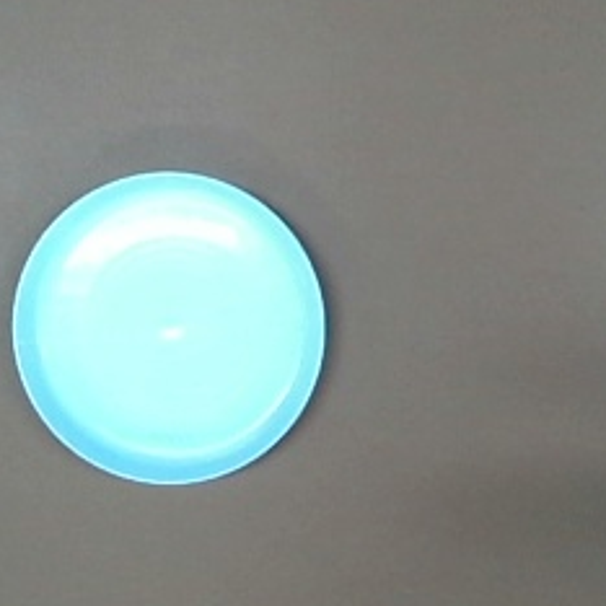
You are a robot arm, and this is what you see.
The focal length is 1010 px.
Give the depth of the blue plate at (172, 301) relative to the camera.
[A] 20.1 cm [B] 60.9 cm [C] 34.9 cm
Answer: B
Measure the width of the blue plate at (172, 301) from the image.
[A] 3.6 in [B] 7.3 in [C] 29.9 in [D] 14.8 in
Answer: B
